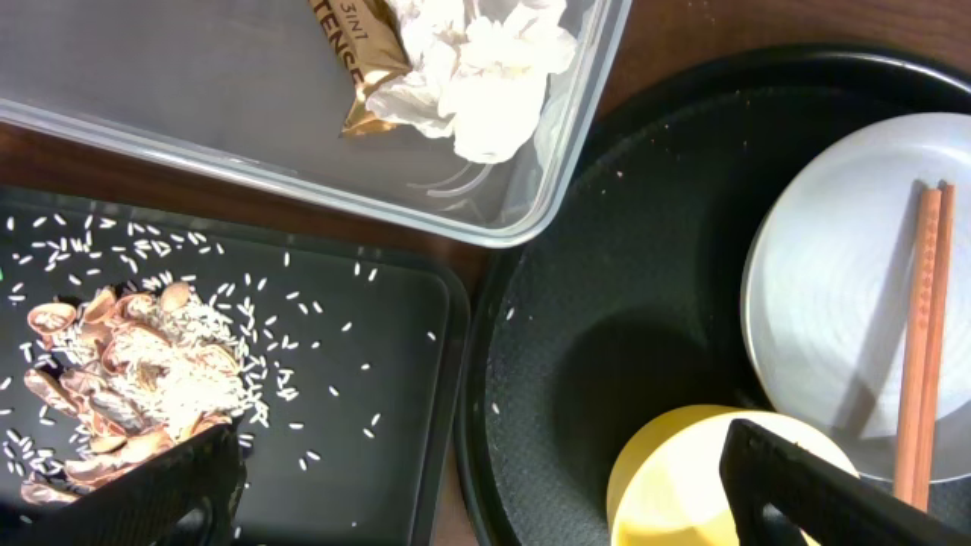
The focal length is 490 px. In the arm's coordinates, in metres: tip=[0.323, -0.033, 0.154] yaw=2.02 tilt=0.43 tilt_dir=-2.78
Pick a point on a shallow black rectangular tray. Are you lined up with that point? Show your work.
Shallow black rectangular tray: pixel (361, 499)
Going straight down, the gripper lands at: (471, 333)
Offset right in the picture ≈ -0.056 m
Offset up in the picture ≈ -0.089 m
Picture right, in the arm's axes = (cos(yaw), sin(yaw)) = (cos(2.02), sin(2.02)) = (-0.434, 0.901)
Picture up, in the arm's axes = (-sin(yaw), cos(yaw)) = (-0.901, -0.434)
Move = offset right × picture right + offset up × picture up = -0.056 × (-0.434, 0.901) + (-0.089) × (-0.901, -0.434) = (0.104, -0.012) m
New position = tip + move = (0.323, -0.033) + (0.104, -0.012) = (0.427, -0.045) m
Distance to move = √(0.104² + (-0.012)²) = 0.105 m
Lined up (within 0.02 m)? 0.105 ≥ 0.02, so no
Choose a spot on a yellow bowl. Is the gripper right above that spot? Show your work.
Yellow bowl: pixel (669, 508)
Going straight down, the gripper lands at: (471, 333)
Offset right in the picture ≈ 0.107 m
Offset up in the picture ≈ -0.095 m
Picture right, in the arm's axes = (cos(yaw), sin(yaw)) = (cos(2.02), sin(2.02)) = (-0.434, 0.901)
Picture up, in the arm's axes = (-sin(yaw), cos(yaw)) = (-0.901, -0.434)
Move = offset right × picture right + offset up × picture up = 0.107 × (-0.434, 0.901) + (-0.095) × (-0.901, -0.434) = (0.039, 0.138) m
New position = tip + move = (0.323, -0.033) + (0.039, 0.138) = (0.362, 0.105) m
Distance to move = √(0.039² + 0.138²) = 0.143 m
Lined up (within 0.02 m)? 0.143 ≥ 0.02, so no
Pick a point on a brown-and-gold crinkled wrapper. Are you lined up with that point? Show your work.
Brown-and-gold crinkled wrapper: pixel (366, 55)
Going straight down, the gripper lands at: (471, 333)
Offset right in the picture ≈ -0.047 m
Offset up in the picture ≈ 0.126 m
Picture right, in the arm's axes = (cos(yaw), sin(yaw)) = (cos(2.02), sin(2.02)) = (-0.434, 0.901)
Picture up, in the arm's axes = (-sin(yaw), cos(yaw)) = (-0.901, -0.434)
Move = offset right × picture right + offset up × picture up = -0.047 × (-0.434, 0.901) + 0.126 × (-0.901, -0.434) = (-0.093, -0.097) m
New position = tip + move = (0.323, -0.033) + (-0.093, -0.097) = (0.230, -0.130) m
Distance to move = √((-0.093)² + (-0.097)²) = 0.134 m
Lined up (within 0.02 m)? 0.134 ≥ 0.02, so no
